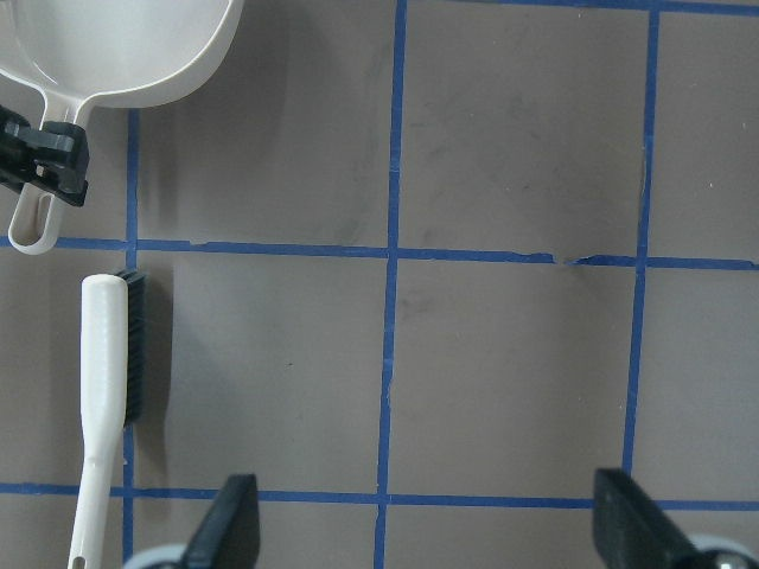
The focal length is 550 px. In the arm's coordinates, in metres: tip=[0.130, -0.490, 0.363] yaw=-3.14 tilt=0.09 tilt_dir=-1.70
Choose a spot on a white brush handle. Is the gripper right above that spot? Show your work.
White brush handle: at (103, 291)
Spot straight below the gripper: (391, 345)
Gap right in the picture ≈ -0.242 m
Gap up in the picture ≈ 0.055 m
Picture right, in the arm's axes = (cos(yaw), sin(yaw)) = (cos(-3.14), sin(-3.14)) = (-1.000, -0.002)
Picture up, in the arm's axes = (-sin(yaw), cos(yaw)) = (0.002, -1.000)
Move = gap right × picture right + gap up × picture up = -0.242 × (-1.000, -0.002) + 0.055 × (0.002, -1.000) = (0.242, -0.055) m
Target = tip + move = (0.130, -0.490) + (0.242, -0.055) = (0.372, -0.545) m
Length of the move = √(0.242² + (-0.055)²) = 0.248 m
Lined up (within 0.02 m)? 0.248 ≥ 0.02, so no
